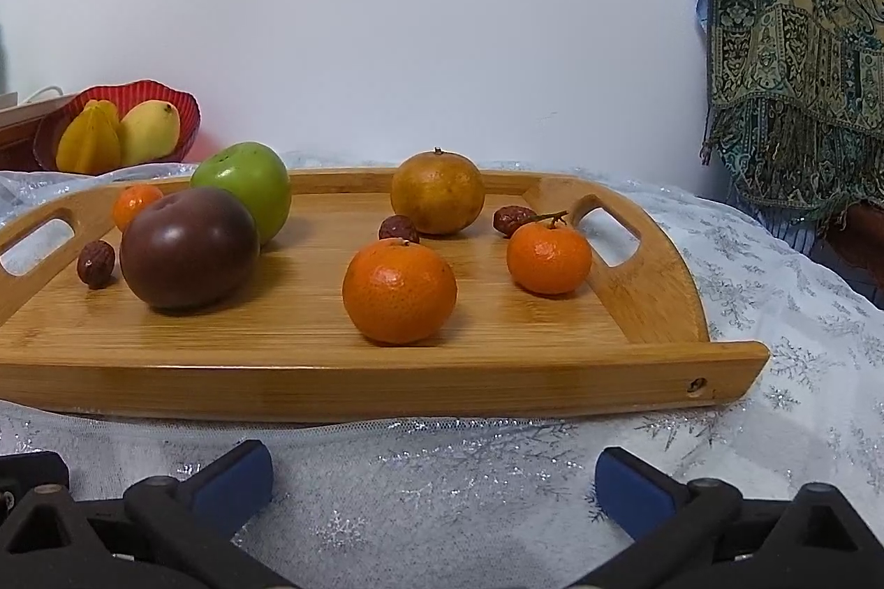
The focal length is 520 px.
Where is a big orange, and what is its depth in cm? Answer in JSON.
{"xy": [400, 288], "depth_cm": 18.5}
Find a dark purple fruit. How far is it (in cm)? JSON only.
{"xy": [190, 247], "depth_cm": 19.9}
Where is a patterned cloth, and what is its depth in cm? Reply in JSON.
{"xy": [834, 61], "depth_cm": 51.2}
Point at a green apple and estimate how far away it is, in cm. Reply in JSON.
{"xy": [245, 169], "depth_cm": 25.1}
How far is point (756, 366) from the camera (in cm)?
16.9
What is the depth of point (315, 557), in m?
0.130
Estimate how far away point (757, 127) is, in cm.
52.3
